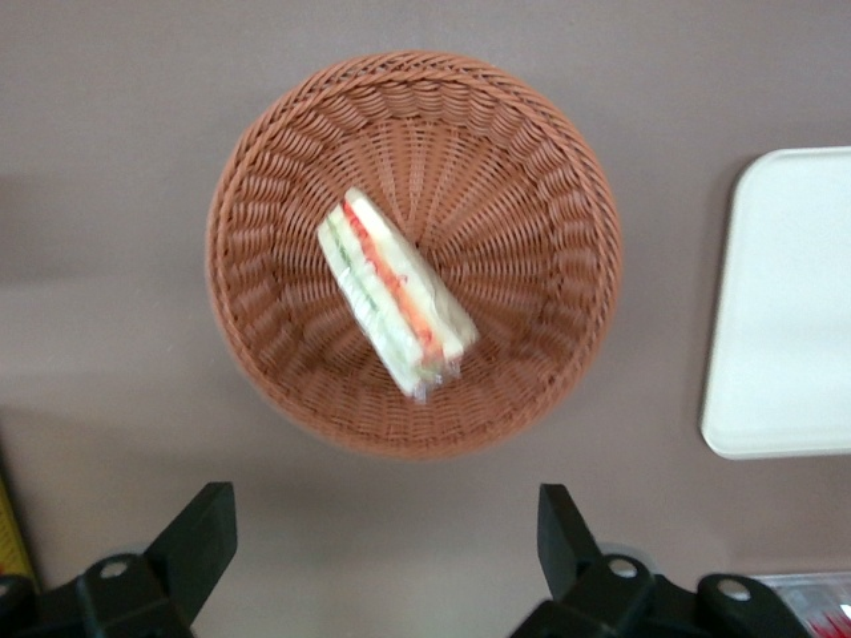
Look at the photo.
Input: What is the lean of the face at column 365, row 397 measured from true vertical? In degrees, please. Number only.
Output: 31
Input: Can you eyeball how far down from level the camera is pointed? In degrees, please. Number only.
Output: 72
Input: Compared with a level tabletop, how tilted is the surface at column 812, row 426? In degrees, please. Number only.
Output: 2
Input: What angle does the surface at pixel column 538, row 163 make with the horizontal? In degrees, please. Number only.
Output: 65
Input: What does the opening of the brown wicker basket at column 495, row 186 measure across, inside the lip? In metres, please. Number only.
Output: 0.27
